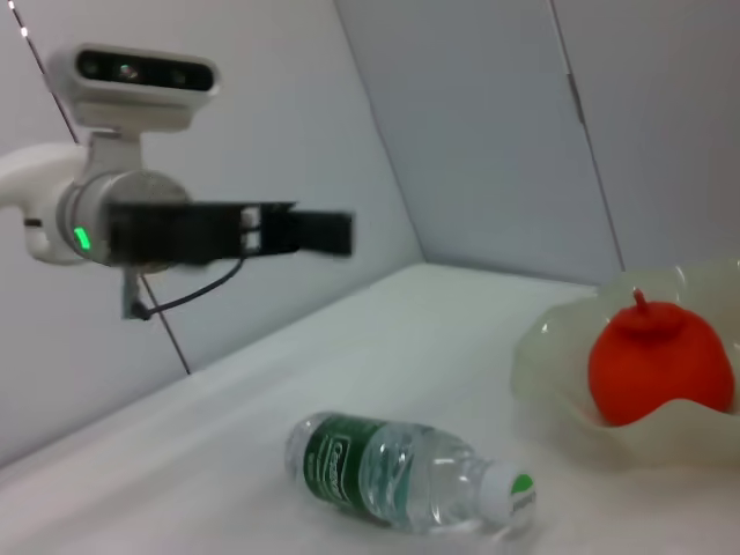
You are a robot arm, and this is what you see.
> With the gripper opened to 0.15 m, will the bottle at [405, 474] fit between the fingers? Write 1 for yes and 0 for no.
1
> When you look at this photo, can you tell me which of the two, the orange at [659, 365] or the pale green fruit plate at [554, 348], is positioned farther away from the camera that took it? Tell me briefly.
the pale green fruit plate
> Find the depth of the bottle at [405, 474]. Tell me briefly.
Maybe 0.404 m.
